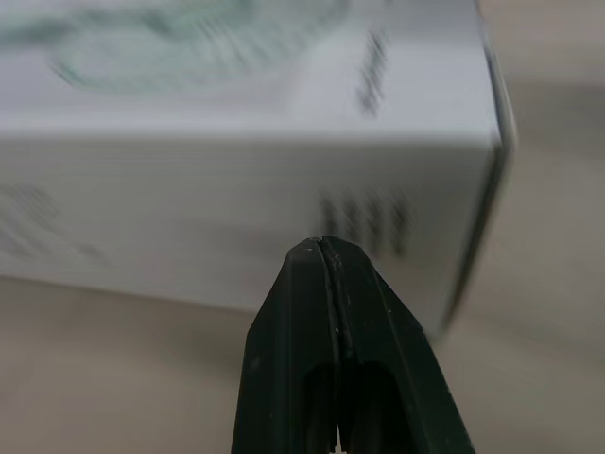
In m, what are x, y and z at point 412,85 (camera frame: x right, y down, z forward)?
(0.025, -0.032, 0.087)

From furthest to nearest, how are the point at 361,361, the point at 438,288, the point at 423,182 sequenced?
the point at 438,288, the point at 423,182, the point at 361,361

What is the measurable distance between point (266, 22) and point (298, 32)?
1.8 centimetres

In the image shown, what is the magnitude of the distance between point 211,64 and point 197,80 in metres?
0.011

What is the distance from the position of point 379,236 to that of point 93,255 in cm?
10.8

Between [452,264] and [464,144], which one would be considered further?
[452,264]

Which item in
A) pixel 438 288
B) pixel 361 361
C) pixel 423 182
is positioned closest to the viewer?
pixel 361 361

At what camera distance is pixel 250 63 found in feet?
0.379

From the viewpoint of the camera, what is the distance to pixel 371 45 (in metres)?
0.104

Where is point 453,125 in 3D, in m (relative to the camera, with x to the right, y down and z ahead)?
(0.030, -0.020, 0.076)

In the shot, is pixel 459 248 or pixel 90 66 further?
pixel 90 66

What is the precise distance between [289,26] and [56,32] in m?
0.104

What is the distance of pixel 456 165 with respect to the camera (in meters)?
0.076

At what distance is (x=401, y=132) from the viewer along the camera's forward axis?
3.06 inches

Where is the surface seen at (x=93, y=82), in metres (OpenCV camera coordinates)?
(-0.070, -0.047, 0.123)

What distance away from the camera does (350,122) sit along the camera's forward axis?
8.3 cm

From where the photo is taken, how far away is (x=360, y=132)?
80mm

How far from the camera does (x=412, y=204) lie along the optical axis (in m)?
0.088

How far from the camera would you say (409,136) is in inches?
3.04

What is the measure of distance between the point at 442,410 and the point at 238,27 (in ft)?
0.443

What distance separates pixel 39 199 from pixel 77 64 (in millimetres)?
51

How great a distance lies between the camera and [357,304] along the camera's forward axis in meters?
0.066
